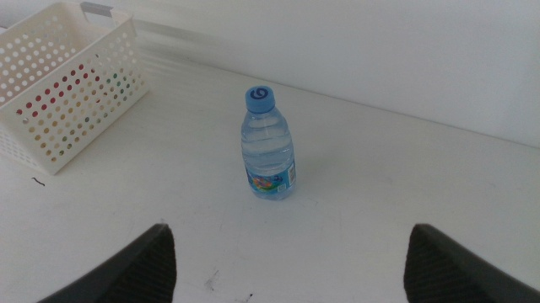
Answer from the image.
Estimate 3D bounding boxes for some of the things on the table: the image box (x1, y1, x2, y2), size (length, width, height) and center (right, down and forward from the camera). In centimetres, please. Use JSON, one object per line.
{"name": "blue plastic water bottle", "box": [241, 86, 296, 199], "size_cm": [6.0, 3.1, 17.5], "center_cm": [-0.1, 0.6, 45.7]}

